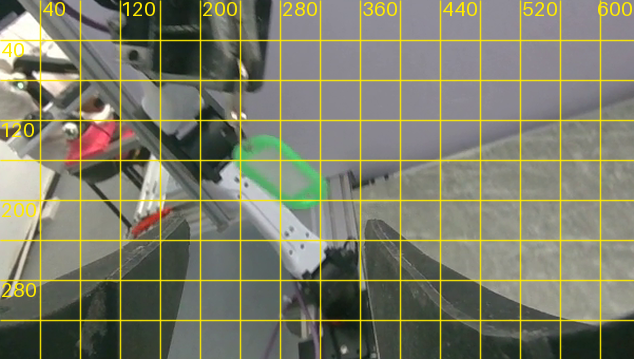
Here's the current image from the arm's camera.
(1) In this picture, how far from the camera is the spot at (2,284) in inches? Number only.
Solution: 96.5
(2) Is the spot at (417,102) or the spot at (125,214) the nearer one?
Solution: spot at (417,102)
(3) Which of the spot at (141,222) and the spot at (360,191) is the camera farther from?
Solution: spot at (141,222)
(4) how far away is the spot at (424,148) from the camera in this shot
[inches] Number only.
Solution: 36.7
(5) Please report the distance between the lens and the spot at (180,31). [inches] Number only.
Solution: 8.4
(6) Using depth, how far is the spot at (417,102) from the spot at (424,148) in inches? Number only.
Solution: 4.5
